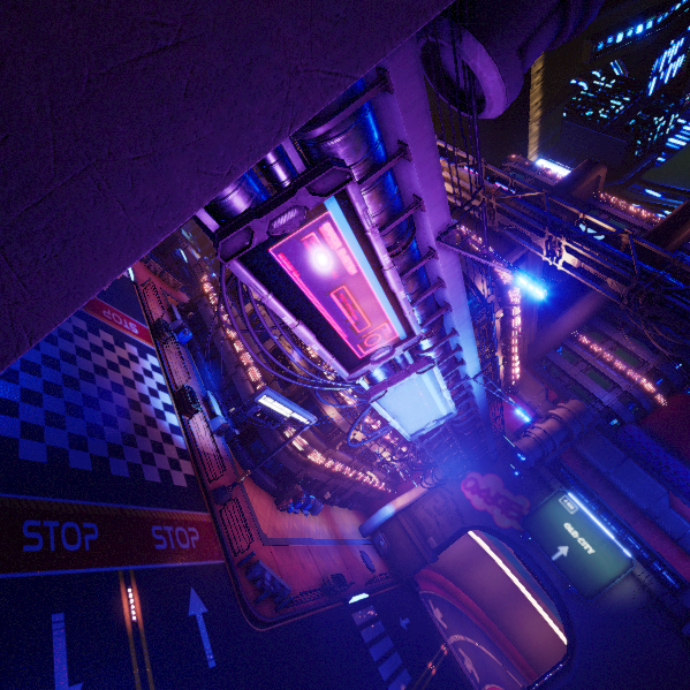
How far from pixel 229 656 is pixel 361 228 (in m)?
17.2

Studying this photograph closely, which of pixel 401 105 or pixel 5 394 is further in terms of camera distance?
pixel 5 394

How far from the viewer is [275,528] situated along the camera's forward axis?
2432 centimetres

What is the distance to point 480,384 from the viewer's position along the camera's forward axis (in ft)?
61.0

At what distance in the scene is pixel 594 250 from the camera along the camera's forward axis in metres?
18.7

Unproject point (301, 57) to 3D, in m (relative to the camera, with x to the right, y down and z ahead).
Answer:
(-0.56, -3.70, 4.69)

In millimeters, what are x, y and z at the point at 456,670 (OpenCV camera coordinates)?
(10390, 30247, 34479)

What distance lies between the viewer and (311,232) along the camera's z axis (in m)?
7.77

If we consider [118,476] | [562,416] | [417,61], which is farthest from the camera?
[562,416]

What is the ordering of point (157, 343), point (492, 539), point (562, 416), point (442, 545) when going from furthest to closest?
point (492, 539)
point (442, 545)
point (562, 416)
point (157, 343)

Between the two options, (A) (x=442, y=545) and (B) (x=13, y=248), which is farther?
(A) (x=442, y=545)

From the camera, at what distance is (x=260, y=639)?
1692 centimetres

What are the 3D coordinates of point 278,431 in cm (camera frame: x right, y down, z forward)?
(-473, 612, 2627)

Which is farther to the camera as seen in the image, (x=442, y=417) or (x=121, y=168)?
(x=442, y=417)

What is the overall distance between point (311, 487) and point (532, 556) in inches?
867

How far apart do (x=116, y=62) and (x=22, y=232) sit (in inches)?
88.0

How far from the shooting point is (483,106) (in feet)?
27.6

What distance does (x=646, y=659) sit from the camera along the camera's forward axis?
2916 centimetres

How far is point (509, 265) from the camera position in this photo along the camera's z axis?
8.97 metres

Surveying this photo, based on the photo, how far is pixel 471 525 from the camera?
38138 mm

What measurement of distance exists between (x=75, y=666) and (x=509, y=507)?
3656 cm

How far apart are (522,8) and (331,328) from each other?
25.6 feet

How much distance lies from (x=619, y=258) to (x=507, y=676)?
5649 centimetres
